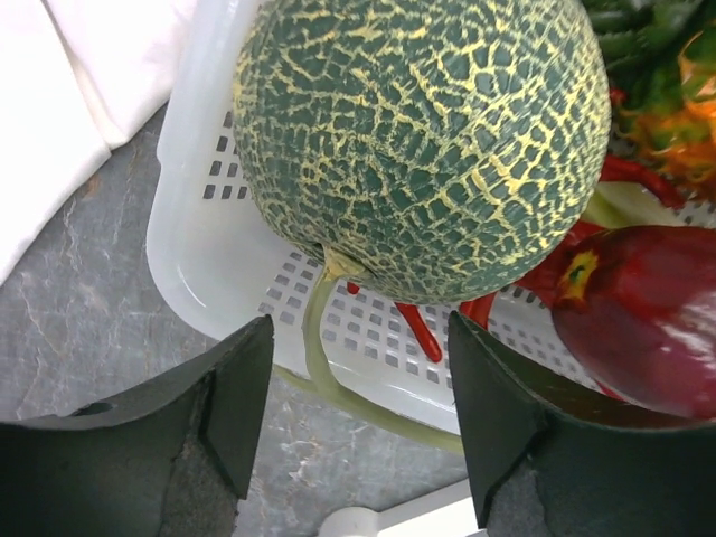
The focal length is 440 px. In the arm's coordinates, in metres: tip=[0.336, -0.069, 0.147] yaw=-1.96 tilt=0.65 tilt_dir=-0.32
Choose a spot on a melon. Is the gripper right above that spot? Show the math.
Melon: pixel (425, 145)
Spot straight below the gripper: (374, 249)
Gap right in the image: about 0.018 m
Gap up in the image: about 0.057 m
Image right, in the arm's axes = (cos(yaw), sin(yaw)) = (cos(-1.96), sin(-1.96)) = (-0.379, -0.925)
Image up, in the arm's axes = (-sin(yaw), cos(yaw)) = (0.925, -0.379)
Move = gap right * image right + gap up * image up = 0.018 * (-0.379, -0.925) + 0.057 * (0.925, -0.379) = (0.046, -0.038) m
Target = tip + move = (0.336, -0.069) + (0.046, -0.038) = (0.382, -0.107) m
Length of the move = sqrt(0.046^2 + (-0.038)^2) = 0.060 m
Lined up (within 0.02 m)? 0.060 >= 0.02, so no
